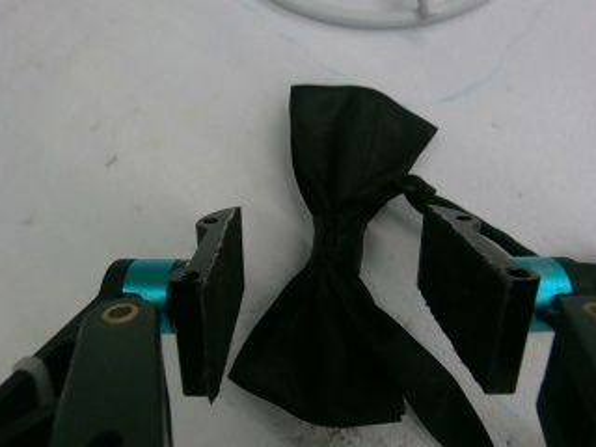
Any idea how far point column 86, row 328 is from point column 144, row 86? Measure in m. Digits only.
0.107
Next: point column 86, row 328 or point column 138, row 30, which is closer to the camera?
point column 86, row 328
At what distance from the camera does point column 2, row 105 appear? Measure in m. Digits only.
0.141
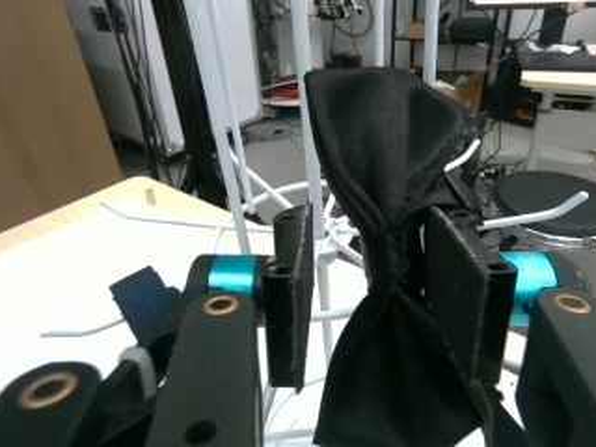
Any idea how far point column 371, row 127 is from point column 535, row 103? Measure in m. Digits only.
2.839
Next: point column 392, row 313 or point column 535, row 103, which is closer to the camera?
point column 392, row 313
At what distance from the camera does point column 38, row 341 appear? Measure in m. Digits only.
0.420
